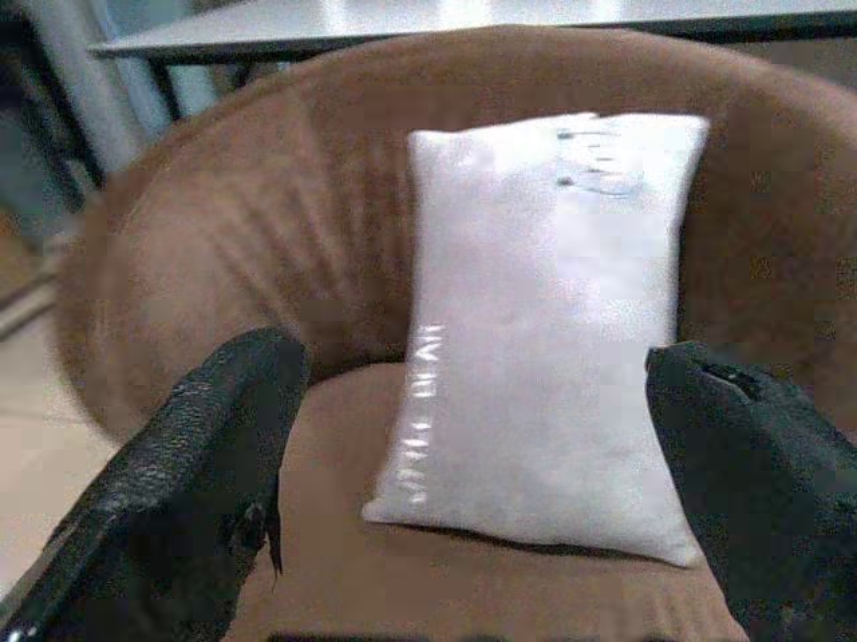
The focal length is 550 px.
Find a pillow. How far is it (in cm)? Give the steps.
Location: (548, 323)
Edge pixels: (529, 544), (585, 115)
Span in pixels = √((585 − 529)² + (544 − 115)²) = 433 px
Actual span ≈ 38.0 cm
Distance = focal length × actual span ÷ span in pixels = 550 × 38.0 ÷ 433 = 48.3 cm
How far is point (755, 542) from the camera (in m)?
0.071
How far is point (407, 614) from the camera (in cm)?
42.7
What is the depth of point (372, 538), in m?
0.486
